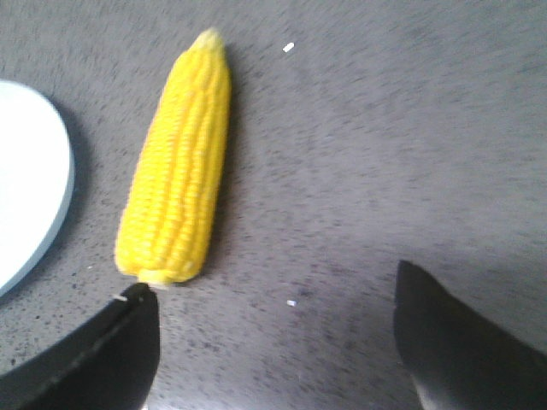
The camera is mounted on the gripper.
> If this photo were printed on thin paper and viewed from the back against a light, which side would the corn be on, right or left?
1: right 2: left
1: right
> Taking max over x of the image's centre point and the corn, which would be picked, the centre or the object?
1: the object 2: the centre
2: the centre
